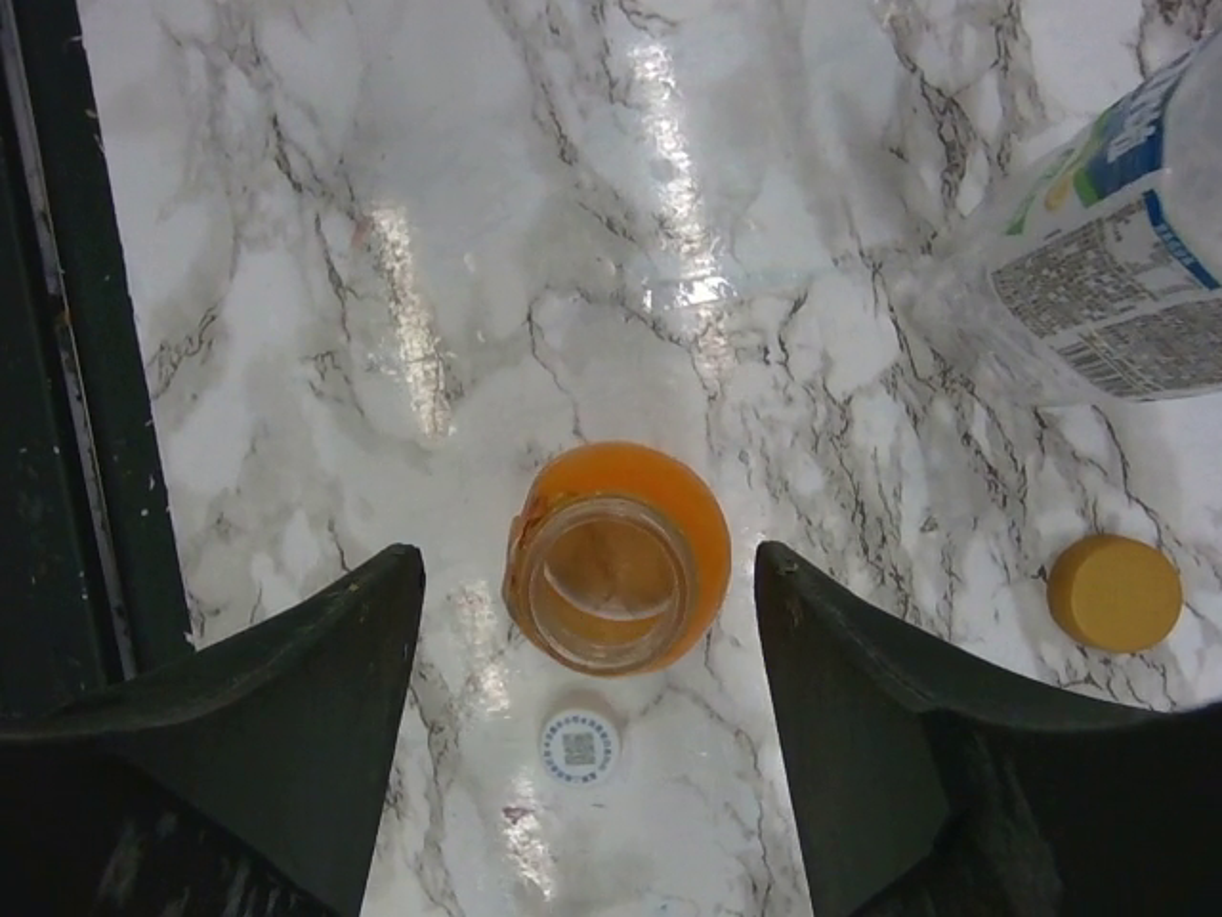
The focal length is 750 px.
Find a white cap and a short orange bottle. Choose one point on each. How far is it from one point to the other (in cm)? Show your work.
White cap: pixel (579, 744), depth ≈ 26.2 cm
Short orange bottle: pixel (617, 568), depth ≈ 16.8 cm
Offset across the image ≈ 7.6 cm
Depth offset = 26.2 - 16.8 = 9.4 cm
Distance = √(offset across the image² + depth offset²) = √(7.6² + 9.4²) = 12.1 cm
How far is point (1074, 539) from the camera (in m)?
0.264
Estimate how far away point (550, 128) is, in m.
0.270
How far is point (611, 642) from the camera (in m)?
0.165
